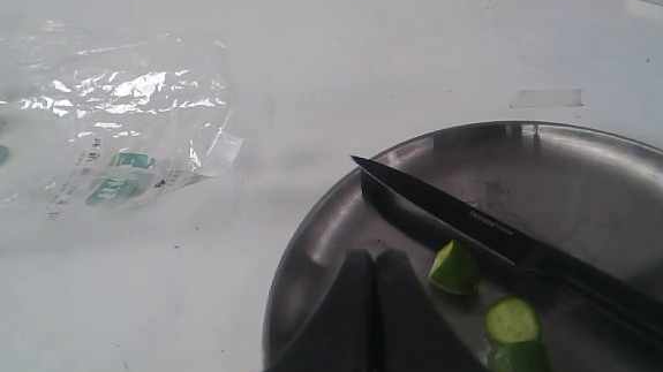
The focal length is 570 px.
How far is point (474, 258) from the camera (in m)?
0.287
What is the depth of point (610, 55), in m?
0.428
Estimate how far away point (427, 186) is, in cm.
31.5
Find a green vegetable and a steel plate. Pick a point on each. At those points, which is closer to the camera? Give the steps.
Green vegetable: at (454, 272), depth: about 26.9 cm
Steel plate: at (611, 199), depth: about 31.4 cm
Comparison: 26.9 < 31.4
Closer to the camera: green vegetable
